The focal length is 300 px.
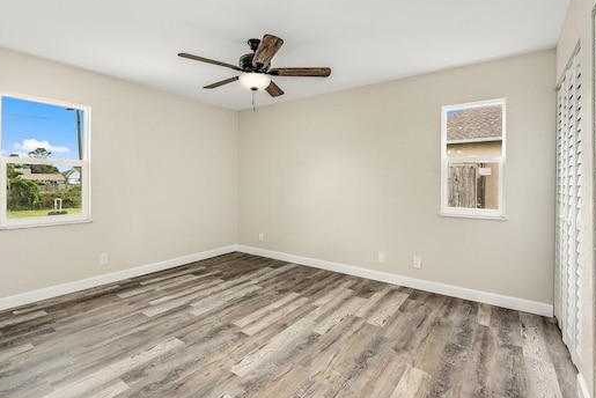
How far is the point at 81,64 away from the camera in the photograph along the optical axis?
3253 mm

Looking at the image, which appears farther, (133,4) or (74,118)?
(74,118)

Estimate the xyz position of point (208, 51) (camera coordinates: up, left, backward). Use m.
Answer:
(1.50, 0.91, -2.98)

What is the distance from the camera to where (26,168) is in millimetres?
3077

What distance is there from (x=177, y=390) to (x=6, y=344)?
165cm

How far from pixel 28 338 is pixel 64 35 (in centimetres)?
268

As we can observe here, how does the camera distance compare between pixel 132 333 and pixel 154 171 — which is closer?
pixel 132 333

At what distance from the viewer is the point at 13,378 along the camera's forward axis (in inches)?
76.5

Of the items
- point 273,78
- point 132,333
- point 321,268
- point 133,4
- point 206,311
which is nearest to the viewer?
point 133,4

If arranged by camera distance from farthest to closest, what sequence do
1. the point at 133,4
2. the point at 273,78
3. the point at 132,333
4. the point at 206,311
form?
the point at 273,78 > the point at 206,311 > the point at 132,333 > the point at 133,4

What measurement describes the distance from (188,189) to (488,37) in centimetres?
419

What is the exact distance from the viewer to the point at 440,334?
2754 millimetres

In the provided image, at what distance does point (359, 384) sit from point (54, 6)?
3.53 meters

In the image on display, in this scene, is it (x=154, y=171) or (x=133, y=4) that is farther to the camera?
(x=154, y=171)

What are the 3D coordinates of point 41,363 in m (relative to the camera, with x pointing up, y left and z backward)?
(-1.20, 1.87, -2.11)

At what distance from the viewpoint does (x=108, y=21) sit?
2401mm

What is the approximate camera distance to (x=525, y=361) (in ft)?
7.85

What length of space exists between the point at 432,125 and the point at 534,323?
2.23 m

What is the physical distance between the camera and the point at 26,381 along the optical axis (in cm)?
193

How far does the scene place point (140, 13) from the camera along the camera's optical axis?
2305mm

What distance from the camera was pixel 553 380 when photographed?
7.16ft

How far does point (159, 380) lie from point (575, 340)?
114 inches

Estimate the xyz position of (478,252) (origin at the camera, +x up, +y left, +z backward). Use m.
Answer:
(-0.59, -1.97, -3.50)
